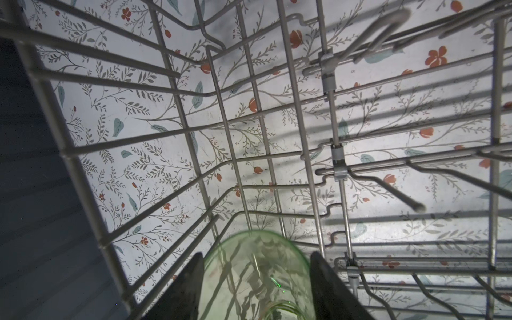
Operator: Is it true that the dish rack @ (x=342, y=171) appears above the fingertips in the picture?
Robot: Yes.
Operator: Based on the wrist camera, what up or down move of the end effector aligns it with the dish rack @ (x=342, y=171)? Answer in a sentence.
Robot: According to the wrist camera, the dish rack sits relative to the claw's center line at 0.8 centimeters up.
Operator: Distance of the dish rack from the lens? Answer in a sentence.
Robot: The camera sees the dish rack at a depth of 15.8 centimeters.
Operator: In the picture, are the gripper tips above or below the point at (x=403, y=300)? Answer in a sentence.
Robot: In the picture, the gripper tips are above the point at (x=403, y=300).
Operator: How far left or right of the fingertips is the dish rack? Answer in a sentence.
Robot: The left/right gap between the gripper fingers and the dish rack measures 7.6 centimeters right.
